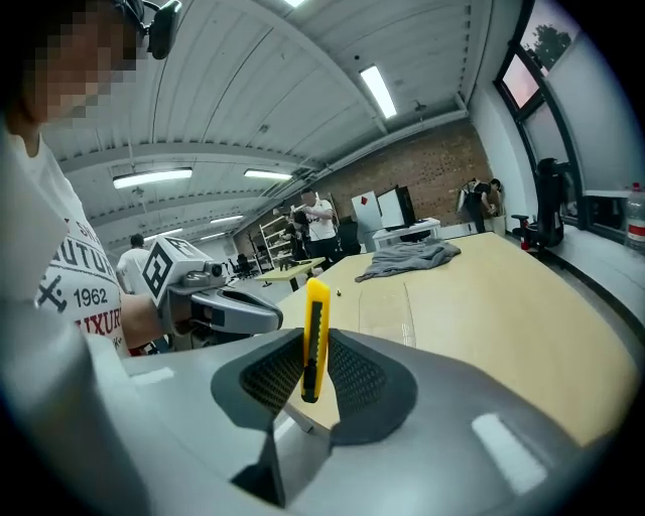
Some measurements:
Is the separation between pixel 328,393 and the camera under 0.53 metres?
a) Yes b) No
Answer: a)
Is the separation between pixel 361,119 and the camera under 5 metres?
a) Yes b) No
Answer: a)
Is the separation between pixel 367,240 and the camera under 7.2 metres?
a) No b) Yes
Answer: b)
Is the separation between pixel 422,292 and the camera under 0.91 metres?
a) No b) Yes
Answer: b)
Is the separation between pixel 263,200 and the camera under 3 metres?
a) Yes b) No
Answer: b)
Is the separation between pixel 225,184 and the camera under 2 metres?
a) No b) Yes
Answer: a)
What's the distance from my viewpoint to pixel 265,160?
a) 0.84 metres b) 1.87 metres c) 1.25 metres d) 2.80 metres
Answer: d)
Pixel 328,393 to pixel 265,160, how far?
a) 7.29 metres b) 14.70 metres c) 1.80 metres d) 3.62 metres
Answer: d)
